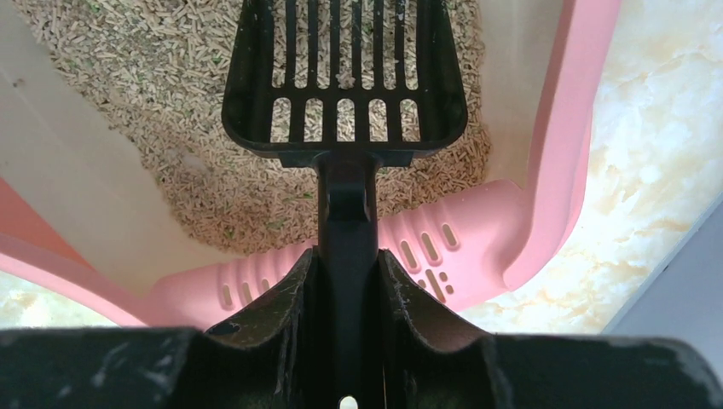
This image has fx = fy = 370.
Of the point at (385, 144) and the point at (637, 281), the shallower in depth is the point at (385, 144).
The z-distance from the camera to the black slotted scoop near (345, 77) is 5.2 in.
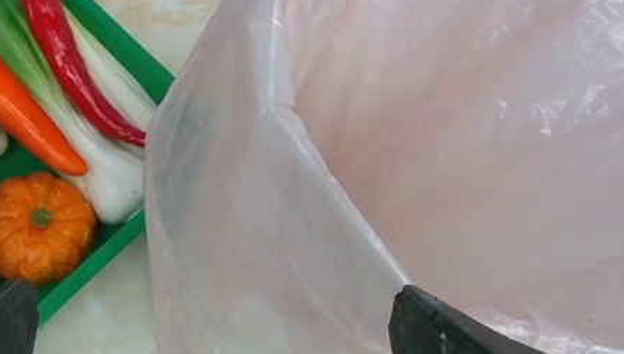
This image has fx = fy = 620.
Of the small pumpkin near (34, 226) and the point at (220, 104), the shallower in depth is the point at (220, 104).
The z-distance from the camera to the point at (491, 97) is 14.5 in.
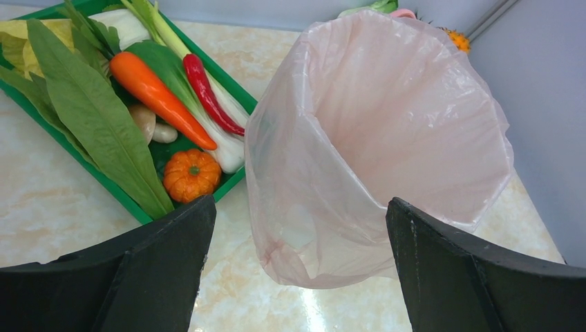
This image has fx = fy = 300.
Of the point at (138, 163) and the point at (305, 263), the shallower in depth is the point at (305, 263).
The z-distance from the camera to the pink-lined bin near (374, 138) is 15.8 in.
